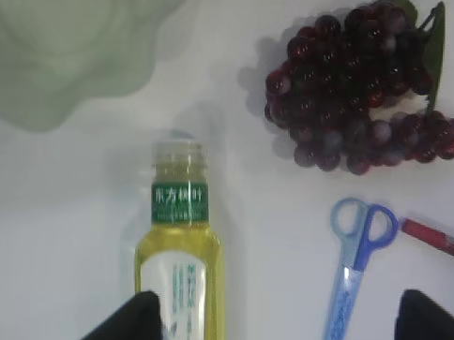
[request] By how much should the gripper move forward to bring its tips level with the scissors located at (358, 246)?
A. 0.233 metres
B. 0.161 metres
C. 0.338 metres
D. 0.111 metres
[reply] A. 0.233 metres
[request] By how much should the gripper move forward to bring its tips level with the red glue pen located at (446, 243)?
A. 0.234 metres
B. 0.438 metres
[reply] A. 0.234 metres
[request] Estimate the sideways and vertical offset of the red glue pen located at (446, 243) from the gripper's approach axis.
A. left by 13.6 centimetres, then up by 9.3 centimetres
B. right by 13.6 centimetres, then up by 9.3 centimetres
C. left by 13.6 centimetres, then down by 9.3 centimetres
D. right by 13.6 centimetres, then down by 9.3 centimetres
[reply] D. right by 13.6 centimetres, then down by 9.3 centimetres
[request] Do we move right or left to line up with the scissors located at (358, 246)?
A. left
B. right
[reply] B. right
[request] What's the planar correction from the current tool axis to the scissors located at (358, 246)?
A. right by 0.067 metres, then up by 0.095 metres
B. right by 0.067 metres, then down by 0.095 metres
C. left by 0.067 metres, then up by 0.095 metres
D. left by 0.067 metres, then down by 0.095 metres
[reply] B. right by 0.067 metres, then down by 0.095 metres
